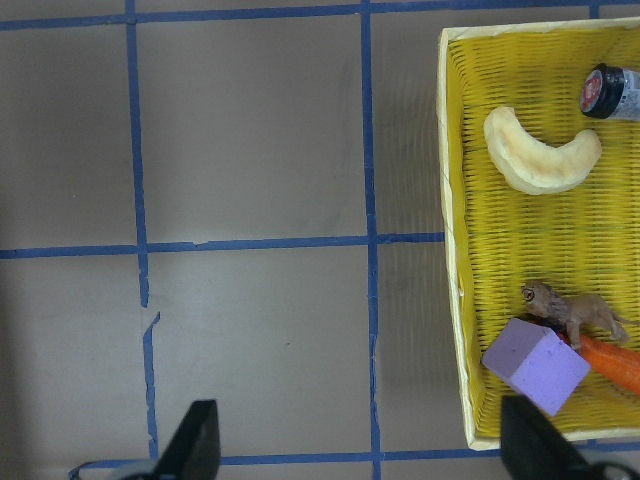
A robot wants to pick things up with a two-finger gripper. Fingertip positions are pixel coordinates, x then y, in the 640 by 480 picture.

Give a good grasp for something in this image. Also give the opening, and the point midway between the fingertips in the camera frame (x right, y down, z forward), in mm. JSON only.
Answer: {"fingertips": [[522, 204], [541, 133]], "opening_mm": 72, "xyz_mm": [210, -72, 462]}

